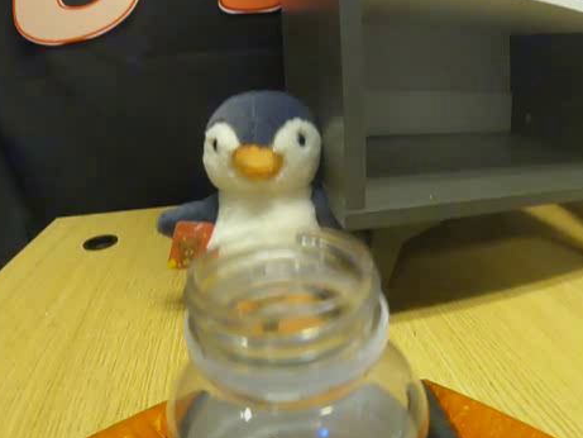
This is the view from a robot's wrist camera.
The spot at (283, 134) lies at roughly 31 centimeters from the camera.
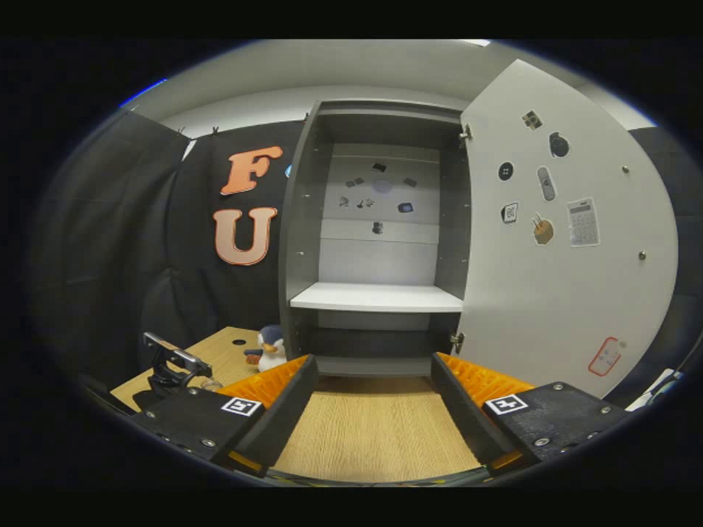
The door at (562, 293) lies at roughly 18 centimeters from the camera.
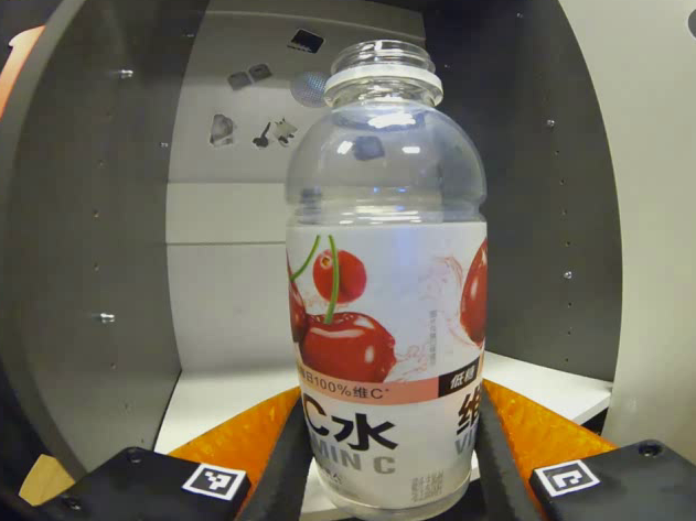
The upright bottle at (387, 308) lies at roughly 8 centimeters from the camera.
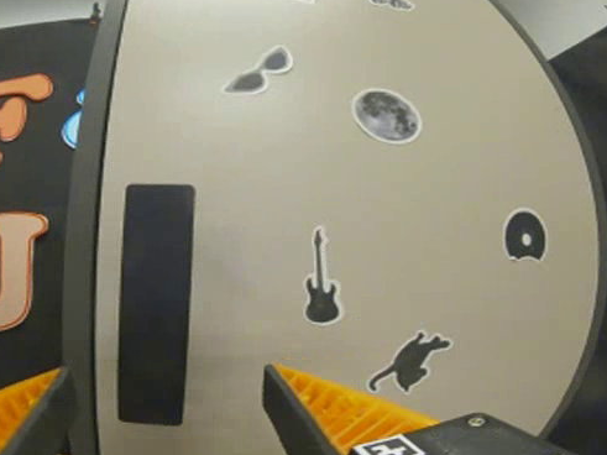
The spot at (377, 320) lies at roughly 22 centimeters from the camera.
